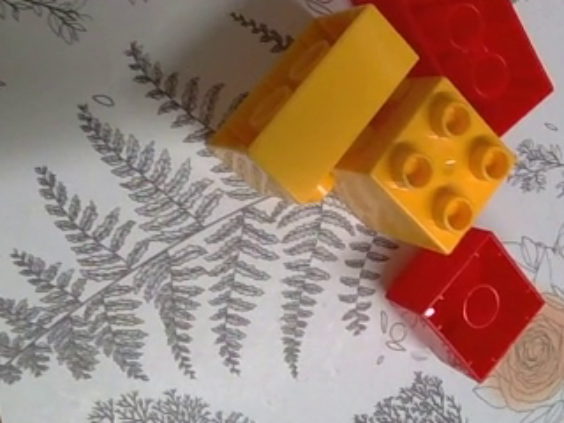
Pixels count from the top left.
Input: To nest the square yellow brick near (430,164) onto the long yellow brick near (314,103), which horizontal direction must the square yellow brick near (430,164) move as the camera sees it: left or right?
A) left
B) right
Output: A) left
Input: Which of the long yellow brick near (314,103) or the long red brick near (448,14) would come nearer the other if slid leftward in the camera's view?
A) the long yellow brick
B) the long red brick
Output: B) the long red brick
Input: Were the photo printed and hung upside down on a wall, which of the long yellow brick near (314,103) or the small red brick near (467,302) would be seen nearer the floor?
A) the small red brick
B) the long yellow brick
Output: B) the long yellow brick
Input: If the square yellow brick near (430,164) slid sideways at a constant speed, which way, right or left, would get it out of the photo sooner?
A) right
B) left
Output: A) right
